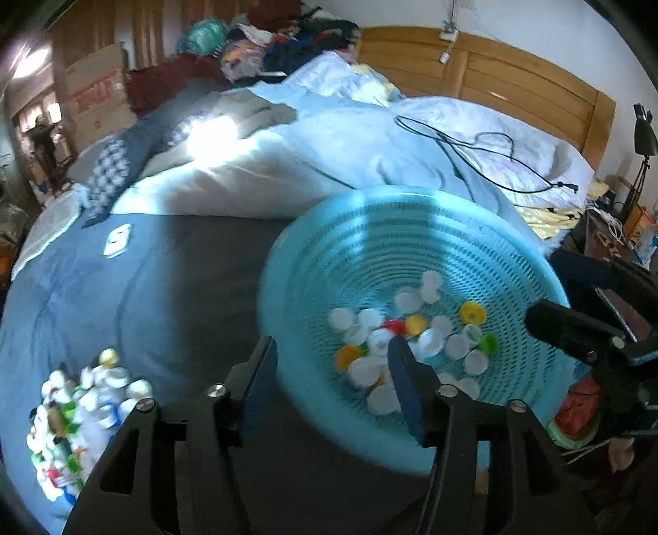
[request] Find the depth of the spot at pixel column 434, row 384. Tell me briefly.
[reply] The spot at pixel column 434, row 384 has a depth from the camera of 8.1 centimetres.
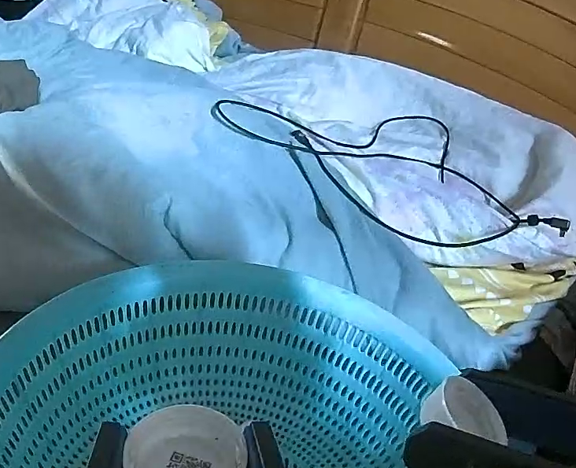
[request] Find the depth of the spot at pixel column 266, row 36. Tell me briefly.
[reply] The spot at pixel column 266, row 36 has a depth from the camera of 124.8 centimetres.
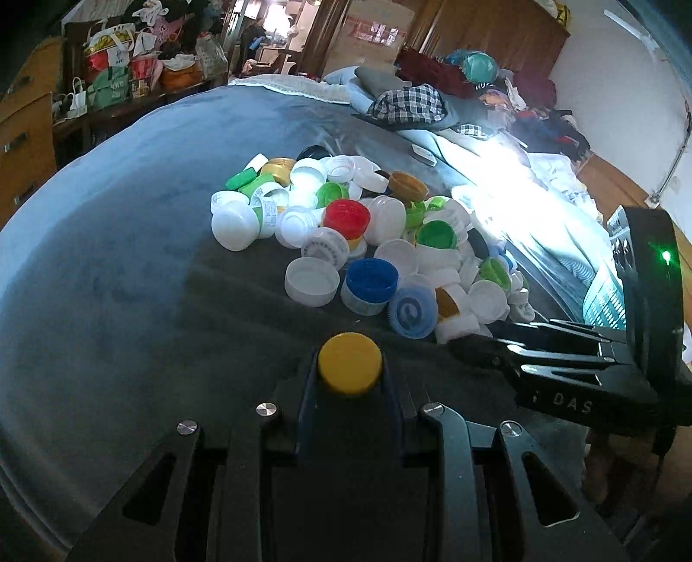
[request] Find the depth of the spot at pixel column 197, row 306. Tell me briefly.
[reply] The spot at pixel column 197, row 306 has a depth from the camera of 12.2 centimetres.
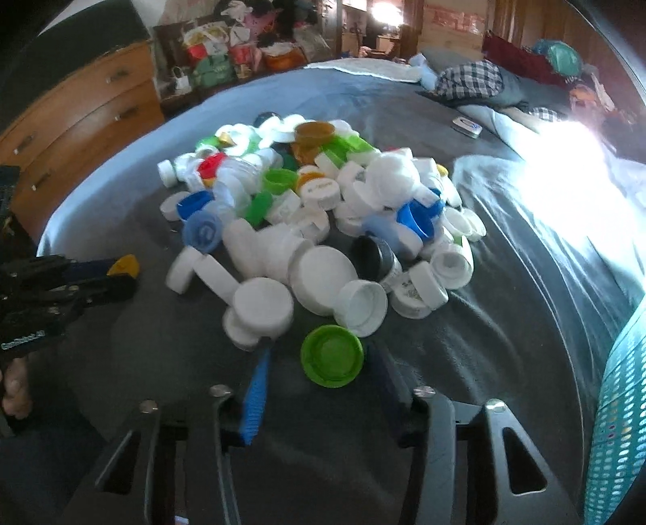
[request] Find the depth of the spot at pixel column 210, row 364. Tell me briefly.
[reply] The spot at pixel column 210, row 364 has a depth from the camera of 12.1 centimetres.
